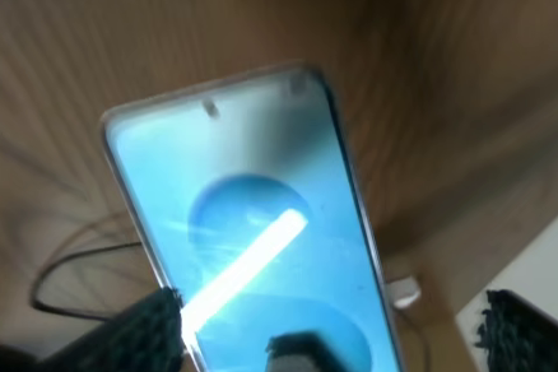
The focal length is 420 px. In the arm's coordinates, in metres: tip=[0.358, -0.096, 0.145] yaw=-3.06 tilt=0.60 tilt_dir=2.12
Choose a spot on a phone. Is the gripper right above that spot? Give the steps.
Phone: pixel (228, 157)
Spot straight below the gripper: (285, 169)
Offset right in the picture ≈ -0.014 m
Offset up in the picture ≈ 0.002 m
Picture right, in the arm's axes = (cos(yaw), sin(yaw)) = (cos(-3.06), sin(-3.06)) = (-0.997, -0.082)
Picture up, in the arm's axes = (-sin(yaw), cos(yaw)) = (0.082, -0.997)
Move = offset right × picture right + offset up × picture up = -0.014 × (-0.997, -0.082) + 0.002 × (0.082, -0.997) = (0.014, -0.001) m
Target = tip + move = (0.358, -0.096) + (0.014, -0.001) = (0.372, -0.097) m
Length of the move = √(0.014² + (-0.001)²) = 0.014 m
Lined up (within 0.02 m)? 0.014 < 0.02, so yes
